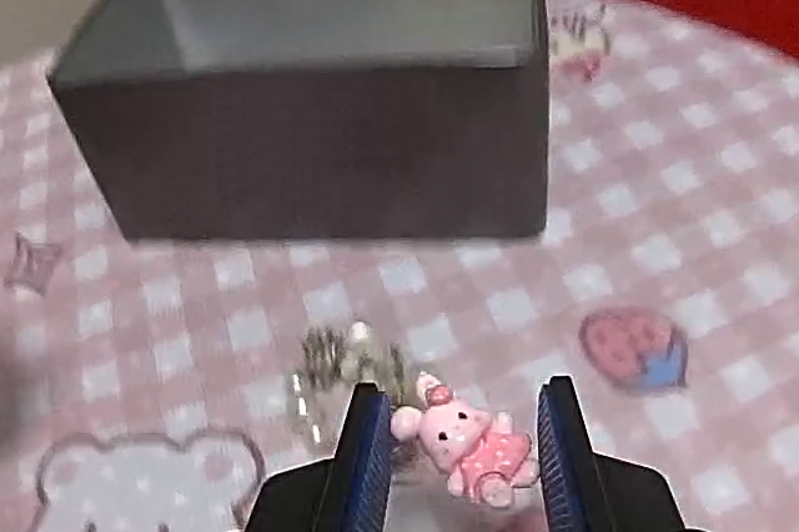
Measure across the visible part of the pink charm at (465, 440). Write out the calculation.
True size ~ 1.3 cm
Edges: (437, 469), (492, 414)
Apparent size = sqrt((492 - 437)**2 + (469 - 414)**2) = 78 px
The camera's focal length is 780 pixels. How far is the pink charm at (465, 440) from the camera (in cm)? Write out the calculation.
Distance = focal length * true size / apparent size = 780 * 1.3 / 78 = 13.0 cm
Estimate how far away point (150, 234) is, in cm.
24.2
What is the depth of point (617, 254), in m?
0.23
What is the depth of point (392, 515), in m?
0.18
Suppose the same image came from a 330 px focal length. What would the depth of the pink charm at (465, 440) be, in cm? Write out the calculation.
Distance = focal length * true size / apparent size = 330 * 1.3 / 78 = 5.5 cm
